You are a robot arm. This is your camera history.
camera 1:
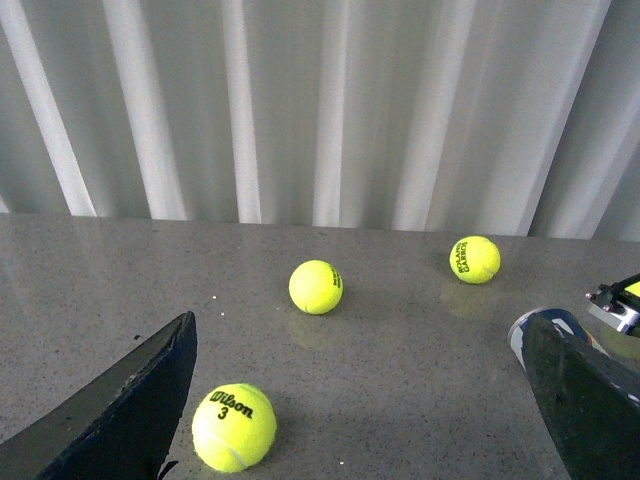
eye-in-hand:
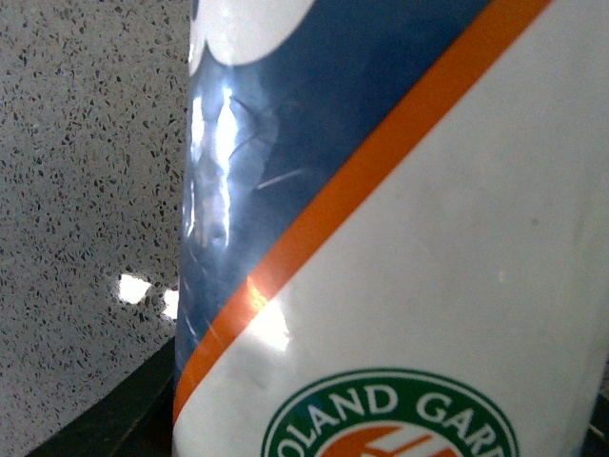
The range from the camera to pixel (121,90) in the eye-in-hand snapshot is five inches.
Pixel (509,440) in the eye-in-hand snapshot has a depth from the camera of two inches.
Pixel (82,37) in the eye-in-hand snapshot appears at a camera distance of five inches.
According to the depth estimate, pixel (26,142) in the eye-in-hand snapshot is six inches from the camera.
